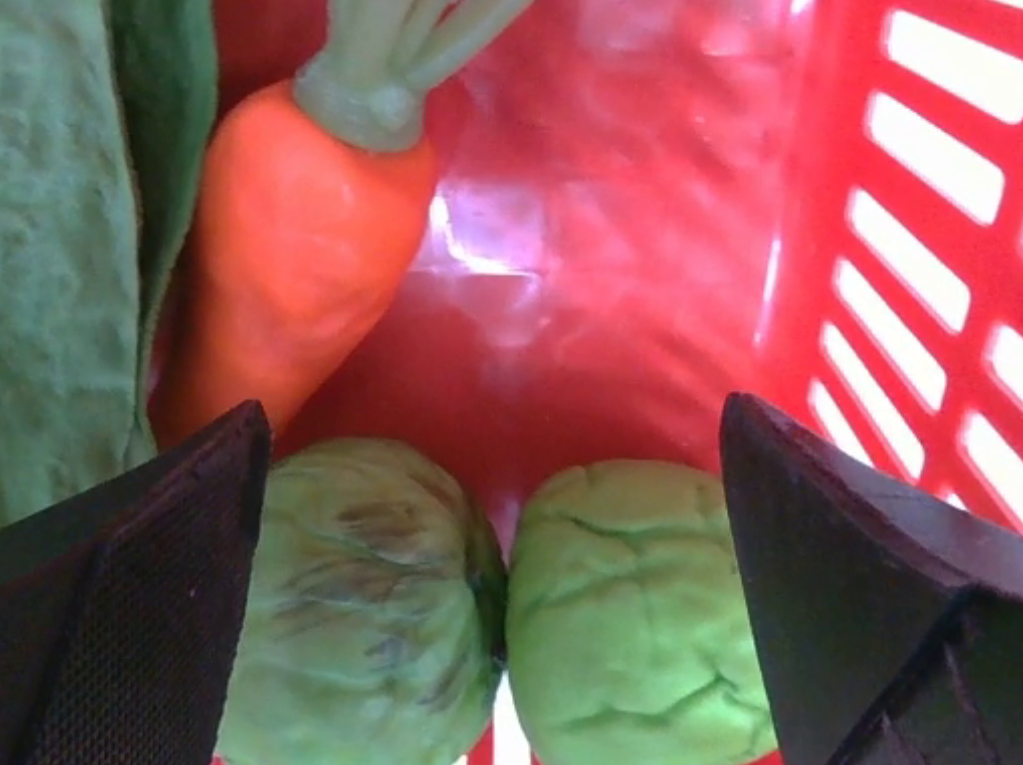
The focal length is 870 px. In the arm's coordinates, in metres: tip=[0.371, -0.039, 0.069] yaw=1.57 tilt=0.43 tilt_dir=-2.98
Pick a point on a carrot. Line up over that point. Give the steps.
Carrot: pixel (318, 169)
Going straight down, the gripper lands at: (516, 299)
Offset right in the picture ≈ -0.031 m
Offset up in the picture ≈ 0.040 m
Picture right, in the arm's axes = (cos(yaw), sin(yaw)) = (cos(1.57), sin(1.57)) = (0.001, 1.000)
Picture up, in the arm's axes = (-sin(yaw), cos(yaw)) = (-1.000, 0.001)
Move = offset right × picture right + offset up × picture up = -0.031 × (0.001, 1.000) + 0.040 × (-1.000, 0.001) = (-0.040, -0.031) m
Target = tip + move = (0.371, -0.039) + (-0.040, -0.031) = (0.331, -0.070) m
Length of the move = √((-0.040)² + (-0.031)²) = 0.051 m
Lined up before the move (within 0.02 m)? 0.051 ≥ 0.02, so no
